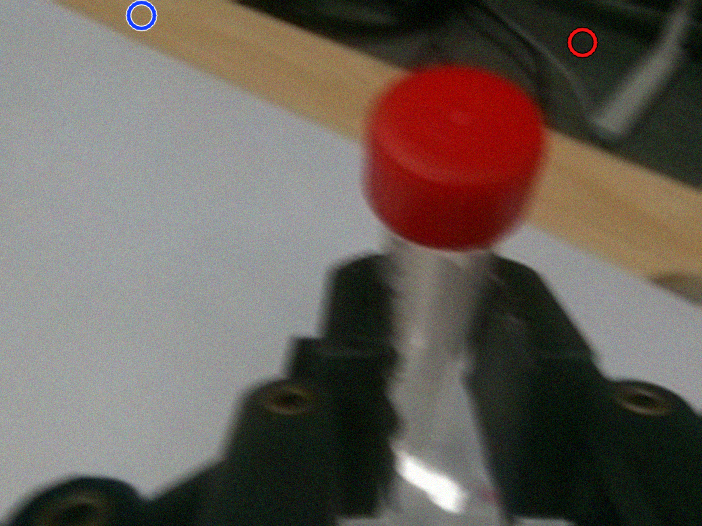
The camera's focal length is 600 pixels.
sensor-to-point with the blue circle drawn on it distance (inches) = 17.2
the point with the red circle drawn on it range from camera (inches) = 60.6
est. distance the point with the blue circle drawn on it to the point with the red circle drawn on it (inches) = 54.8
